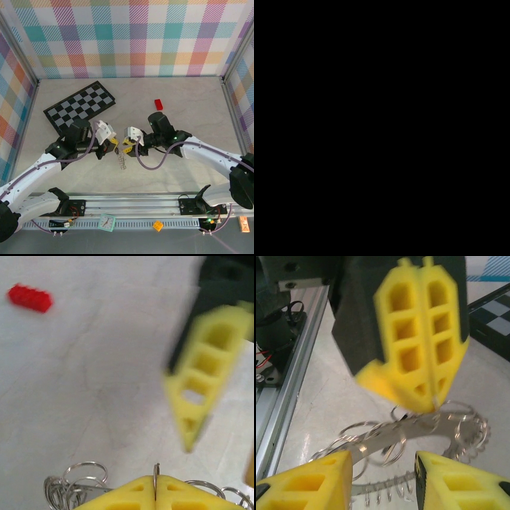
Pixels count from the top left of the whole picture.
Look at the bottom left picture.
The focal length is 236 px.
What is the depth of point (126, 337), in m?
0.390
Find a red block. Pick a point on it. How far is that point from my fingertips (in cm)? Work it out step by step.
Where the fingertips would meet: pixel (155, 489), depth ≈ 9.3 cm
Red block: pixel (30, 297), depth ≈ 38.6 cm
Ahead = object depth − fingertip depth = 38.6 − 9.3 = 29.3 cm
Right of the fingertips ≈ -20.6 cm
Down from the fingertips ≈ -20.5 cm
Total distance = √(ahead² + right² + down²) = √(29.3² + (-20.6)² + (-20.5)²) = 41.3 cm
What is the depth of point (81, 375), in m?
0.339
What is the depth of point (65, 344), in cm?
36.6
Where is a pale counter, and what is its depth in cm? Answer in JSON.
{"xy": [85, 393], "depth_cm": 32.4}
